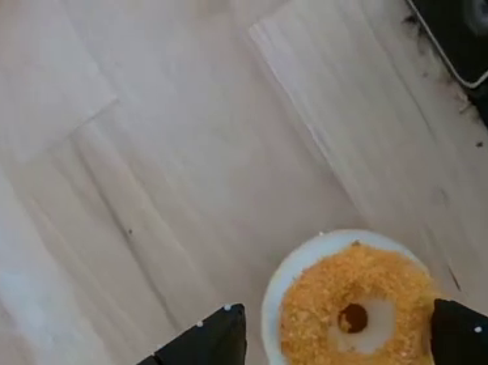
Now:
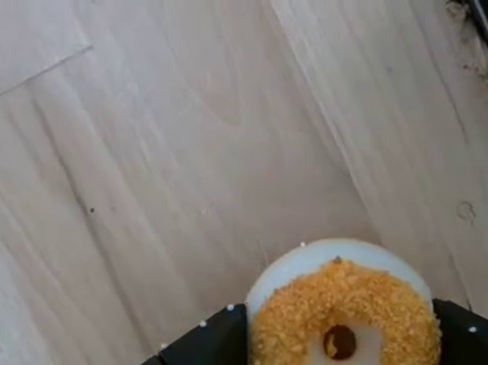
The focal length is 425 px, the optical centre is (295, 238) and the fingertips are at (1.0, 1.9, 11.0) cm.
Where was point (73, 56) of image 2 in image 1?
[104, 110]
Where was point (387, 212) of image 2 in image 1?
[374, 205]
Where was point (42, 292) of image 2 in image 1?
[96, 302]
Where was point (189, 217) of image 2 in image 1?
[207, 228]
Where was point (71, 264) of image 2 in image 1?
[116, 277]
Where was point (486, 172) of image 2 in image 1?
[454, 161]
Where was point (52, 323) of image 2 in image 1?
[107, 327]
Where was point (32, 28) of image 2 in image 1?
[70, 92]
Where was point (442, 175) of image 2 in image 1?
[417, 168]
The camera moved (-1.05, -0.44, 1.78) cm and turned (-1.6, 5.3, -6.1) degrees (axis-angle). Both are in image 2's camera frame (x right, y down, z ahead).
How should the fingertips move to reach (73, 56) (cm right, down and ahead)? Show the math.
In image 1: (104, 110)
Lens distortion: small
Without the rotation = (104, 110) rotated by (1.6, -5.3, 6.1) degrees = (69, 68)
Parallax in y = 68 - 56 = 12 px
Pixels from centre = 68 - 238 = -170 px
Depth = (focal length * move down - pixels from centre * move ahead) / parallax = (425 * (-0.44) - (-170) * 1.78) / 12 = (-187 - (-302.6)) / 12 = 115.6 / 12 = 9.6 cm
Right of the camera = (x - centre x) * depth / focal length = (73 - 295) * 9.6 / 425 = -5.0 cm
Down from the camera = (y - centre y) * depth / focal length = (56 - 238) * 9.6 / 425 = -4.1 cm
From the fingertips = (right, down, depth) - fingertips = (-5.0, -4.1, 9.6) - (1.0, 1.9, 11.0) = (-6.0, -6.0, -1.4) cm
Would closing now pinch that exact spot? no
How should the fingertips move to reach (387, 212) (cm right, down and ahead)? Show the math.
In image 1: (374, 205)
Lens distortion: small
Without the rotation = (374, 205) rotated by (1.6, -5.3, 6.1) degrees = (338, 200)
Parallax in x = 338 - 387 = -49 px
Pixels from centre = 338 - 295 = 43 px
Depth = (focal length * move right - pixels from centre * move ahead) / parallax = (425 * (-1.05) - 43 * 1.78) / (-49) = (-446.25 - 76.54) / (-49) = -522.79 / (-49) = 10.7 cm
Right of the camera = (x - centre x) * depth / focal length = (387 - 295) * 10.7 / 425 = 2.3 cm
Down from the camera = (y - centre y) * depth / focal length = (212 - 238) * 10.7 / 425 = -0.7 cm
From the fingertips = (right, down, depth) - fingertips = (2.3, -0.7, 10.7) - (1.0, 1.9, 11.0) = (1.3, -2.6, -0.3) cm
Would closing now pinch that exact spot? no
